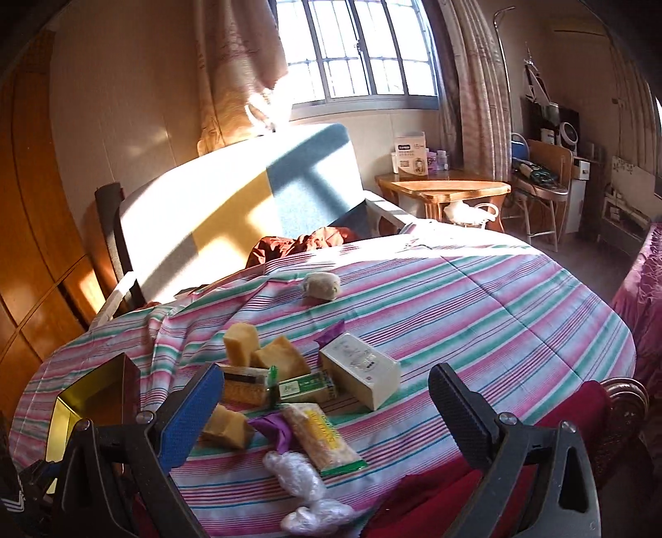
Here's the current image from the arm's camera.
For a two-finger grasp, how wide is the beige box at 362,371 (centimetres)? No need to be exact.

Approx. 7cm

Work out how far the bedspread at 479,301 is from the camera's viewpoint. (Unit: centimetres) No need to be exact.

Approx. 41cm

